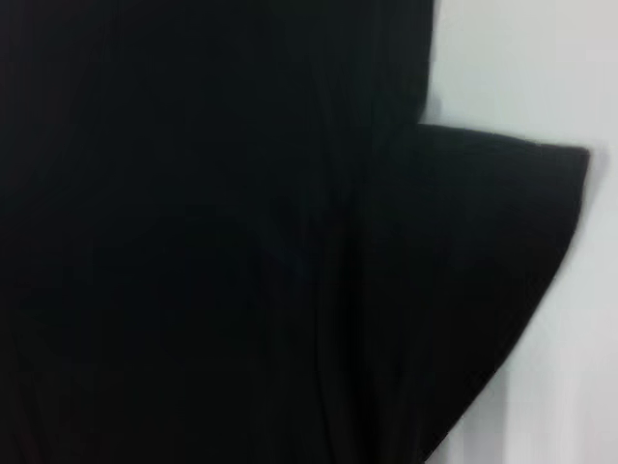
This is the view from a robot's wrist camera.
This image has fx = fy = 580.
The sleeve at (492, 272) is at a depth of 0.251 m.
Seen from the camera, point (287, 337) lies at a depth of 0.290 m.
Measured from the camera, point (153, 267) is 0.347 m away.
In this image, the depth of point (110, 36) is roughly 0.438 m.
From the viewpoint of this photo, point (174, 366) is 0.319 m away.
